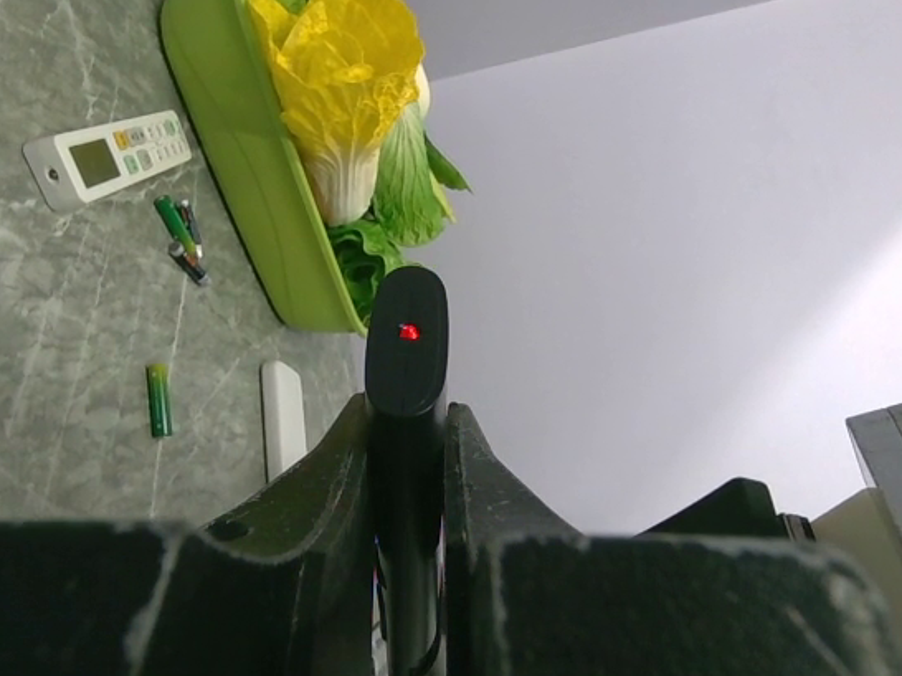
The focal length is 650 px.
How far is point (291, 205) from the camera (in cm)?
52.3
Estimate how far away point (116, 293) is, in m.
0.371
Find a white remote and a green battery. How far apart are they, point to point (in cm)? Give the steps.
White remote: at (80, 166), depth ≈ 32.9 cm
Green battery: at (157, 371), depth ≈ 38.5 cm
Difference in the image plane ≈ 10.9 cm
Depth difference = 38.5 − 32.9 = 5.6 cm
Distance = √(difference in the image plane² + depth difference²) = √(10.9² + 5.6²) = 12.3 cm
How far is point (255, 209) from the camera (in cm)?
53.6
